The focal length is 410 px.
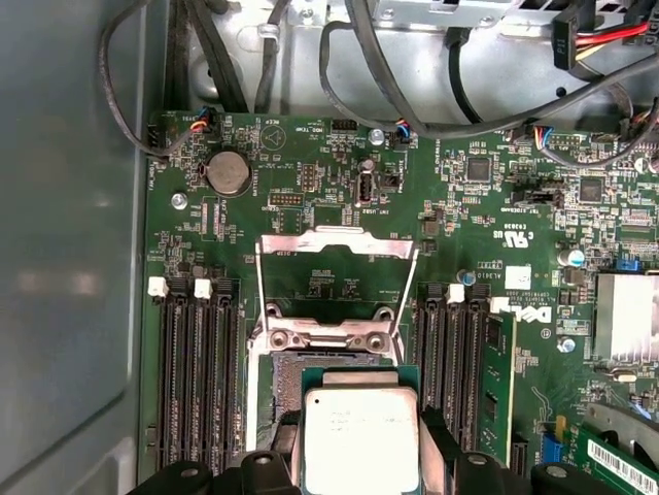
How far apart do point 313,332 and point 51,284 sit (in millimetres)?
105

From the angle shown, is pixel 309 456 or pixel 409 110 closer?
pixel 309 456

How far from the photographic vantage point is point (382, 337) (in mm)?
192

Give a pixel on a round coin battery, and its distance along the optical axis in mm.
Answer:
(228, 172), 190 mm

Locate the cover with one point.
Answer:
[335, 236]

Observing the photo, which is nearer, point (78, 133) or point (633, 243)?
point (78, 133)

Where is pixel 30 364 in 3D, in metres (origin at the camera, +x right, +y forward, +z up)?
(-0.091, 0.124, -0.034)

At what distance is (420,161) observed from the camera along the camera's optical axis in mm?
200

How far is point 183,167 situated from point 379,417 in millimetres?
143

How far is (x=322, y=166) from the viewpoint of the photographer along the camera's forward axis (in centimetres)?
19.8

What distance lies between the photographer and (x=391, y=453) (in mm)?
129

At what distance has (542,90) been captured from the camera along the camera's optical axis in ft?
0.708

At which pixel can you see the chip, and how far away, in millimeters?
[359, 438], 131 millimeters

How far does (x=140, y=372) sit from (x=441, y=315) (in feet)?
0.483

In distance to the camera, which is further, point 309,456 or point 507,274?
point 507,274

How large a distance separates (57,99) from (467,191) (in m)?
0.173

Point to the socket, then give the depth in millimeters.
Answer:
[278, 382], 195 millimeters

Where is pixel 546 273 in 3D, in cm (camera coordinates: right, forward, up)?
(10.9, 20.3, -1.0)

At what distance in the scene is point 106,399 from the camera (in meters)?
0.170

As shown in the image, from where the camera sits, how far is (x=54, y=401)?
0.447 feet

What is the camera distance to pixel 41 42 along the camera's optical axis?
4.83 inches
